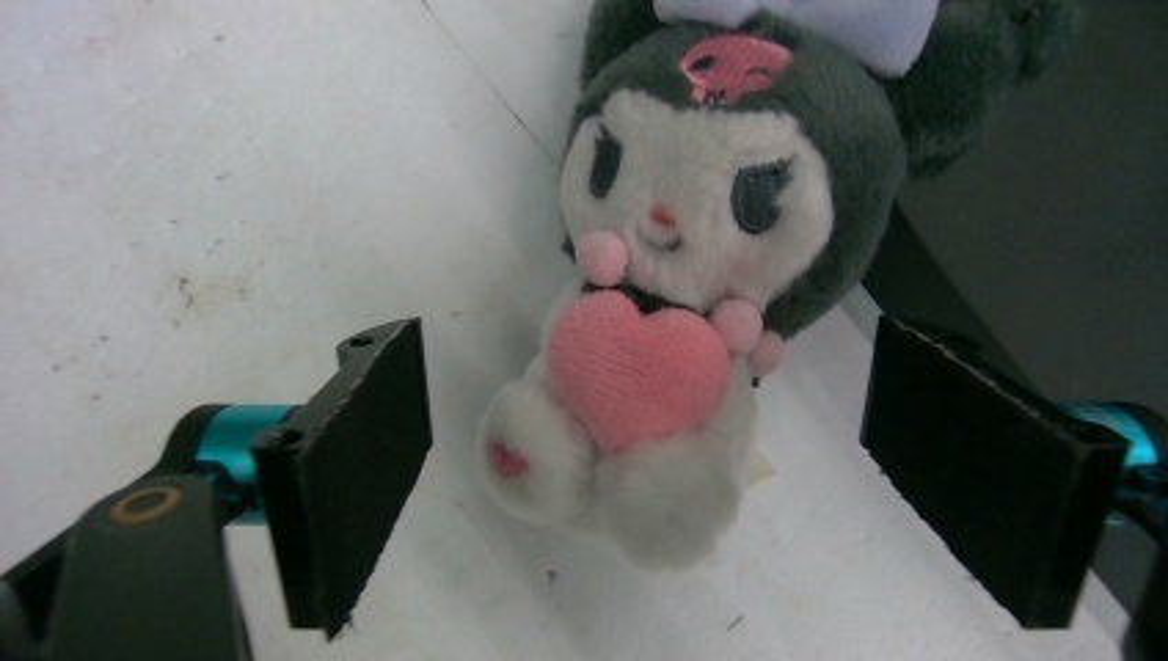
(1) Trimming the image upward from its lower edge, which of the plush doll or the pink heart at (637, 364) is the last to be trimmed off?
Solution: The plush doll.
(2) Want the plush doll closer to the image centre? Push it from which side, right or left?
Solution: Right.
